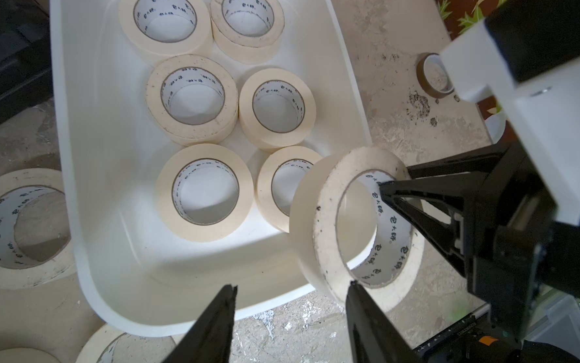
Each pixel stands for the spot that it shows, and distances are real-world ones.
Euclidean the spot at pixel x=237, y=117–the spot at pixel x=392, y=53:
14 inches.
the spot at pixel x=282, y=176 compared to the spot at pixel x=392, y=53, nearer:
The spot at pixel x=282, y=176.
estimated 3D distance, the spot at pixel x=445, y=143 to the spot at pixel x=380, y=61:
8 inches.
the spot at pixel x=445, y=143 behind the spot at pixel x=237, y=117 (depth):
5 inches.
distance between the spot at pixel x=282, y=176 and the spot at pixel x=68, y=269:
10 inches.
